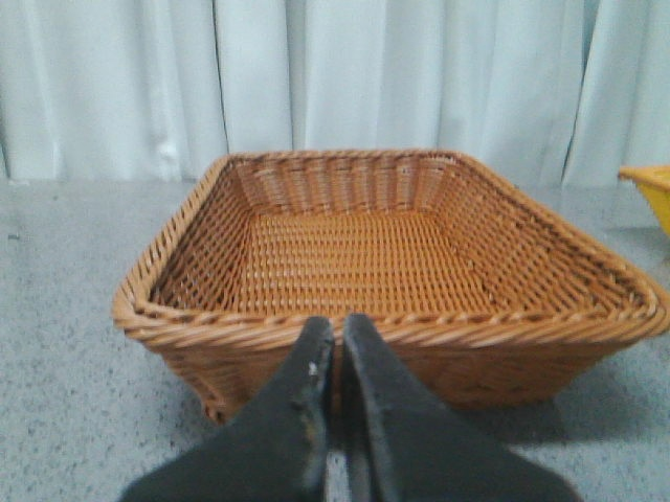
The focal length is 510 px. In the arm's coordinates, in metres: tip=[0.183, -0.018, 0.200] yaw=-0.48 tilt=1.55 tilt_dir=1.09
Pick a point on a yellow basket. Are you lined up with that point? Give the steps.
Yellow basket: at (652, 180)
Where the gripper would land if it went straight down: below the picture
Error right in the picture ≈ 0.272 m
Error up in the picture ≈ 0.326 m
Picture right, in the arm's axes = (cos(yaw), sin(yaw)) = (cos(-0.48), sin(-0.48)) = (0.887, -0.462)
Picture up, in the arm's axes = (-sin(yaw), cos(yaw)) = (0.462, 0.887)
Move = error right × picture right + error up × picture up = 0.272 × (0.887, -0.462) + 0.326 × (0.462, 0.887) = (0.392, 0.163) m
Target = tip + move = (0.183, -0.018) + (0.392, 0.163) = (0.575, 0.145) m
Distance to move = √(0.392² + 0.163²) = 0.425 m
Lined up (within 0.02 m)? 0.425 ≥ 0.02, so no
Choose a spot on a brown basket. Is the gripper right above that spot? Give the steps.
Brown basket: at (498, 302)
Where the gripper would land if it went straight down: below the picture
Error right in the picture ≈ 0.112 m
Error up in the picture ≈ 0.195 m
Picture right, in the arm's axes = (cos(yaw), sin(yaw)) = (cos(-0.48), sin(-0.48)) = (0.887, -0.462)
Picture up, in the arm's axes = (-sin(yaw), cos(yaw)) = (0.462, 0.887)
Move = error right × picture right + error up × picture up = 0.112 × (0.887, -0.462) + 0.195 × (0.462, 0.887) = (0.189, 0.121) m
Target = tip + move = (0.183, -0.018) + (0.189, 0.121) = (0.372, 0.103) m
Distance to move = √(0.189² + 0.121²) = 0.224 m
Lined up (within 0.02 m)? 0.224 ≥ 0.02, so no
